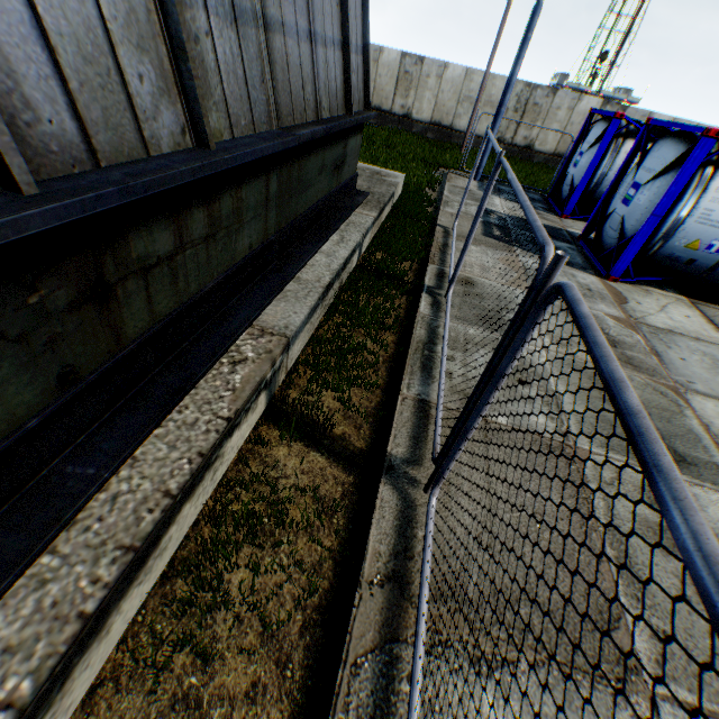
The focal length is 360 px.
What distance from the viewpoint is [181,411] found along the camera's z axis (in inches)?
107

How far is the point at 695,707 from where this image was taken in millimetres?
629

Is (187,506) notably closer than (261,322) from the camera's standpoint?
Yes

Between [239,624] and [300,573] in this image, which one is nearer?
[239,624]

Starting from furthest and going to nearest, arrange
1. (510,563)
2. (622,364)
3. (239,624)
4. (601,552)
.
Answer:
(622,364) > (510,563) > (239,624) > (601,552)

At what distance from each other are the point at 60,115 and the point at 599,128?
15.0m

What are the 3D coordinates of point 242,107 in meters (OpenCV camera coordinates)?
(-1.05, -2.26, 3.22)

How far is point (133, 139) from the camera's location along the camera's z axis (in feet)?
7.18

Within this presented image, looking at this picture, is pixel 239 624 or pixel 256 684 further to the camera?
pixel 239 624

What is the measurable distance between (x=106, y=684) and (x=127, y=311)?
2223mm

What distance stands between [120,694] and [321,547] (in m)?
1.37

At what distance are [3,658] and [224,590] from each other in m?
1.14

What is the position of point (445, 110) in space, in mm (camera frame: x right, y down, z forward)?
(4961, -14363, 20750)

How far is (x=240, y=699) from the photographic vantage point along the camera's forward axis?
2.09 meters

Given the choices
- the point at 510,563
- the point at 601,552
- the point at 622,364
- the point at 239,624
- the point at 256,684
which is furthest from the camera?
the point at 622,364

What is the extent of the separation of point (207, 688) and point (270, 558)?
759 mm

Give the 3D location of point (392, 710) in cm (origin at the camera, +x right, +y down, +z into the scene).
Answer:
(19, 199, 204)

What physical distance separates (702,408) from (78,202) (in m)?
7.05

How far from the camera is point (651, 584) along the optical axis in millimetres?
2896

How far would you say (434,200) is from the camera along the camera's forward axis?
1084 centimetres

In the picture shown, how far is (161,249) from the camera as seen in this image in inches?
104

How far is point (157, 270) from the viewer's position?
105 inches

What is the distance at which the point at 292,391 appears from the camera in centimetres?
402
